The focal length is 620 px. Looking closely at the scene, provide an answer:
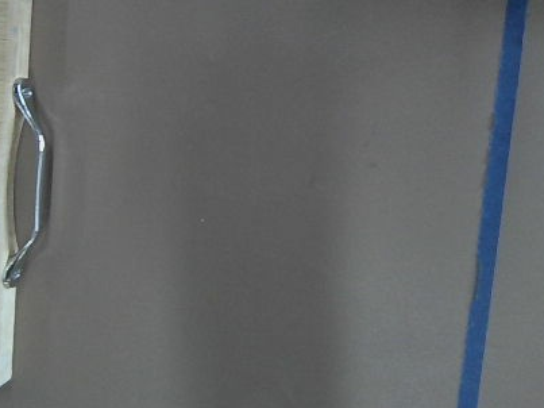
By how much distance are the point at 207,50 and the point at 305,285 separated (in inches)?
5.46

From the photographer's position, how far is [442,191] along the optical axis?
1.066ft

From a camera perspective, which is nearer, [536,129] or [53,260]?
[536,129]

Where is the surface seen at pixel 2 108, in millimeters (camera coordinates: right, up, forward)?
(-149, 53, 341)

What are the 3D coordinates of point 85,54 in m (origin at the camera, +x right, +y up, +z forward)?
(-0.105, 0.084, 0.344)

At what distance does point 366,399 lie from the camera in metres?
0.347

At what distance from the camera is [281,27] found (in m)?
0.326

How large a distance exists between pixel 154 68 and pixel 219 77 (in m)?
0.037

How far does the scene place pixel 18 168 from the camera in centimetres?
35.6

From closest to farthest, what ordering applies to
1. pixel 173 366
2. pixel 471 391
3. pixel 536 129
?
1. pixel 536 129
2. pixel 471 391
3. pixel 173 366

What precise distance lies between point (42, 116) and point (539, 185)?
27.2 cm

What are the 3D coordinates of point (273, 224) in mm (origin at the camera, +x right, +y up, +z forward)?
(1, -11, 342)

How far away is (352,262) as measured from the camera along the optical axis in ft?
1.109

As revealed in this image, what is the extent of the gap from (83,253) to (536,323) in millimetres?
249

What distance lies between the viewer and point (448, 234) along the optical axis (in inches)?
12.90

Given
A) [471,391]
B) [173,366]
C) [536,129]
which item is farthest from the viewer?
[173,366]

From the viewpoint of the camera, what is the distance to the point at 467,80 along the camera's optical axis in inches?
12.39

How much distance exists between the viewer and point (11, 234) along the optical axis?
1.176 feet

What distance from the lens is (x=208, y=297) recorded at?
1.160ft

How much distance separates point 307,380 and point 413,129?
0.488 ft

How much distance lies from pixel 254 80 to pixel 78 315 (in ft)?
0.559

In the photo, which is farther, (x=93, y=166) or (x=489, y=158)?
(x=93, y=166)

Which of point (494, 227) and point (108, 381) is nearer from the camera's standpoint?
point (494, 227)
